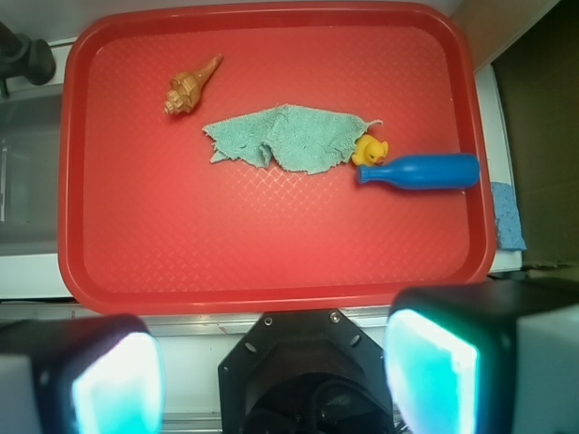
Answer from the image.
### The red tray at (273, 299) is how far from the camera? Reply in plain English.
Along the camera's viewing axis, the red tray at (273, 299) is 27.7cm out.

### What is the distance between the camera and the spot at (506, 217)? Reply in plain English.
Relative to the camera, the spot at (506, 217) sits at a depth of 30.0cm.

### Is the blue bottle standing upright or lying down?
Lying on its side

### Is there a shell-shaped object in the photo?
Yes, there is a golden-brown shell-shaped object near the top left of the tray.

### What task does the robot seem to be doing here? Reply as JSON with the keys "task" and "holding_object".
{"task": "picking up or sorting small items on a tray", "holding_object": false}

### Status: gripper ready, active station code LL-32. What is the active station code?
LL-32

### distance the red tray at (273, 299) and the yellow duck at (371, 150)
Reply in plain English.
The yellow duck at (371, 150) lies at a distance from the red tray at (273, 299) of about 16.6cm.

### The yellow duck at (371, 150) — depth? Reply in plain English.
The distance between the lens and the yellow duck at (371, 150) is 29.6cm.

